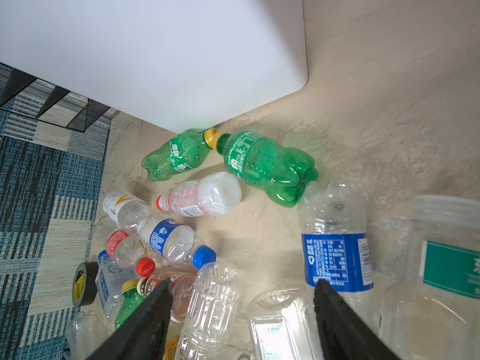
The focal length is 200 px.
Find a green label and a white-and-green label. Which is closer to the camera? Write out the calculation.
Green label: pixel (453, 266), depth: about 12.8 cm
White-and-green label: pixel (178, 163), depth: about 35.0 cm
Comparison: 12.8 < 35.0
Closer: green label
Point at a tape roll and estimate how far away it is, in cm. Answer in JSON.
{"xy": [87, 270], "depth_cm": 55.0}
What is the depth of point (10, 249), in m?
0.558
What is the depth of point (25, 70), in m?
0.239
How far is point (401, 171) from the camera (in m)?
0.194
